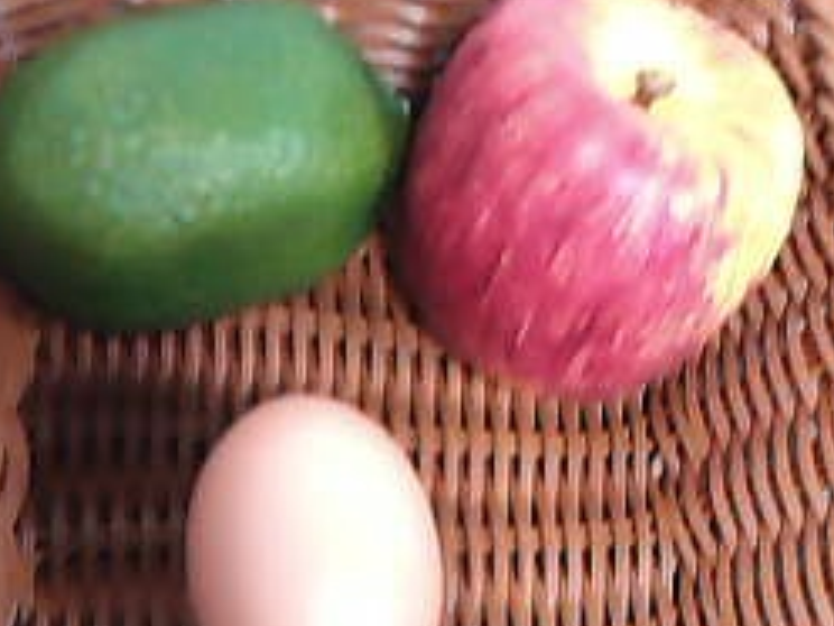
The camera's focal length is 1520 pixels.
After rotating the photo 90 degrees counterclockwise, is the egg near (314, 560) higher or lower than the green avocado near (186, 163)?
Higher.

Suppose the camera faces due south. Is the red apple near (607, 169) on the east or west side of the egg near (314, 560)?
West.

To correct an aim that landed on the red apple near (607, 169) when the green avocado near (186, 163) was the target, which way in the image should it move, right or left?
Left.

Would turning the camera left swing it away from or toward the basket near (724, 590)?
Away from.

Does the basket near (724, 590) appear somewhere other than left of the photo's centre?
Yes.

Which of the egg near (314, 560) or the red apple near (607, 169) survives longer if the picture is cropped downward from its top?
The egg.

